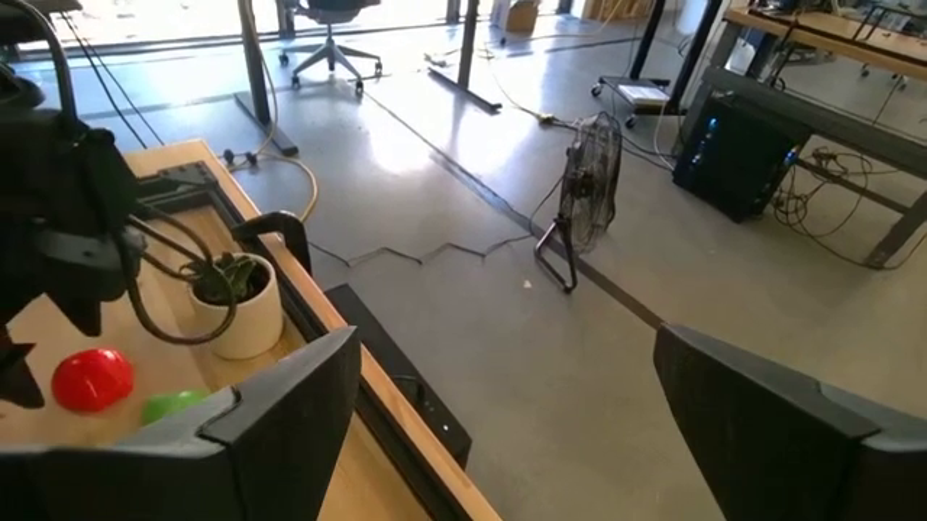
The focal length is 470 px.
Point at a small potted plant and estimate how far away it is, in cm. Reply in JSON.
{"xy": [252, 333], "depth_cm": 44.1}
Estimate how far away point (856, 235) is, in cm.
248.7
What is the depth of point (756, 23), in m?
2.373
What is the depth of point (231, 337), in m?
0.434
